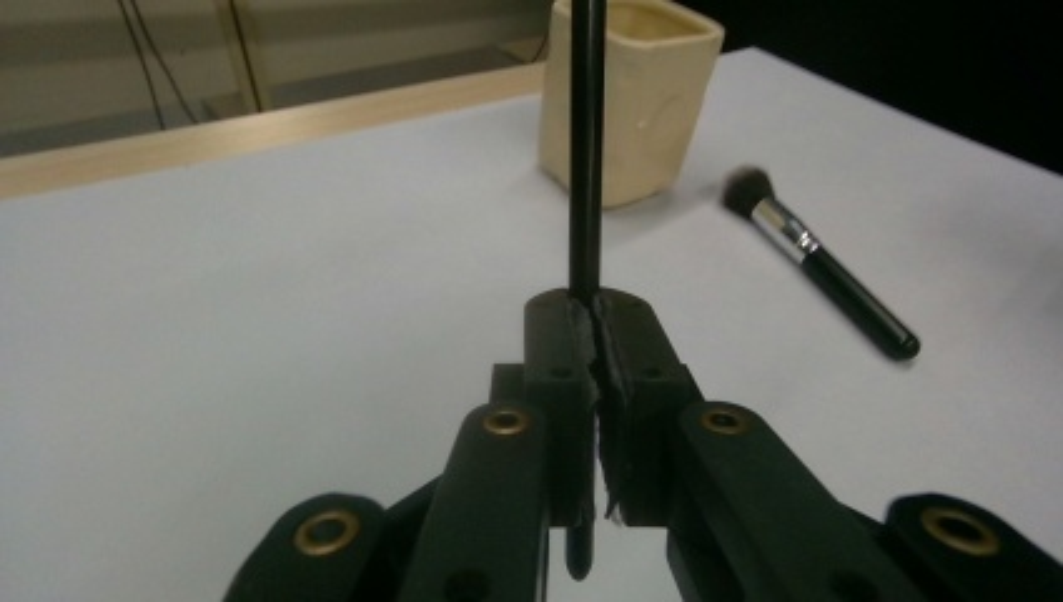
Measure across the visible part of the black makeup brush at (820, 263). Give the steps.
True span ≈ 15.3 cm
Endpoints: (732, 175), (911, 354)
Apparent span = sqrt((911 - 732)^2 + (354 - 175)^2) = 253 px
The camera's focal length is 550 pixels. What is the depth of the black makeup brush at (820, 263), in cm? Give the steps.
Depth = focal length * true span / apparent span = 550 * 15.3 / 253 = 33.3 cm
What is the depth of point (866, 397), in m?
0.266
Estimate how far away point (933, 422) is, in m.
0.260
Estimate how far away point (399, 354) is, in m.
0.257
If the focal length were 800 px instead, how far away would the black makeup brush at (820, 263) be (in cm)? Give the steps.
Depth = focal length * true span / apparent span = 800 * 15.3 / 253 = 48.4 cm
